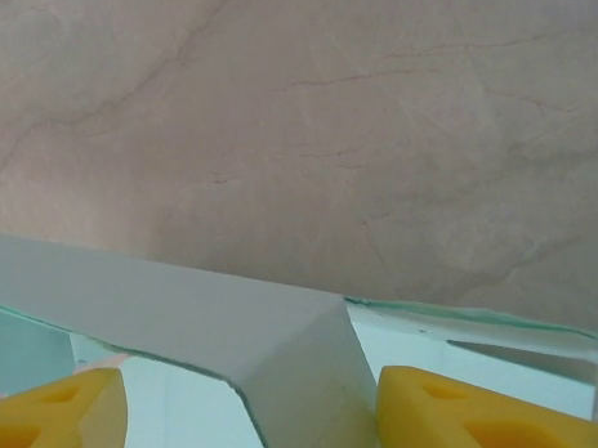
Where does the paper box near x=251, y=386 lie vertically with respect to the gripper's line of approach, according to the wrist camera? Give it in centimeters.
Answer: 1.5 cm up
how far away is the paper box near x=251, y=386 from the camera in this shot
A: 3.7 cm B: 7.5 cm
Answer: B
